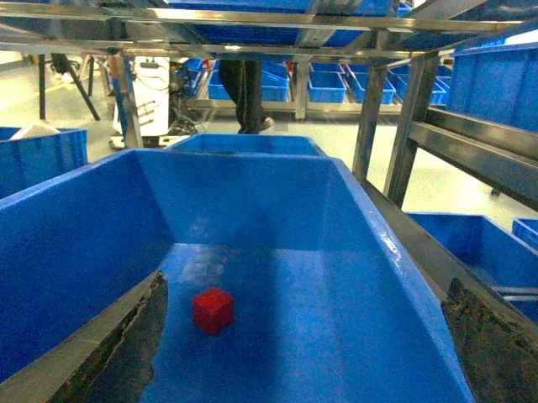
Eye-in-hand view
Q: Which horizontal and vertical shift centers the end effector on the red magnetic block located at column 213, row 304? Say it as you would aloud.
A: left: eighty-four millimetres, down: two hundred twenty-one millimetres
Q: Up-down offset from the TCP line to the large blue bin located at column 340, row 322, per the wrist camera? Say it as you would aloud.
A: down: two hundred forty millimetres
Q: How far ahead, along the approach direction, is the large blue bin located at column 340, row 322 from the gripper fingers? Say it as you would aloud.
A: one hundred ninety-seven millimetres
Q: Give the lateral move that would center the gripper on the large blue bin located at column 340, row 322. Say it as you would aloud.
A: right: sixty-three millimetres
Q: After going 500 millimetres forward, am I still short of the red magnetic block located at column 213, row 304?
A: nope
